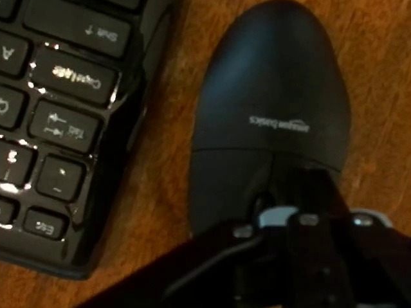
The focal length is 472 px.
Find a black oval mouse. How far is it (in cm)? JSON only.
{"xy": [273, 72], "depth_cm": 17.1}
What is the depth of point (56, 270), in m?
0.181
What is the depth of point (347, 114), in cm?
18.2
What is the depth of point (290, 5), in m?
0.183
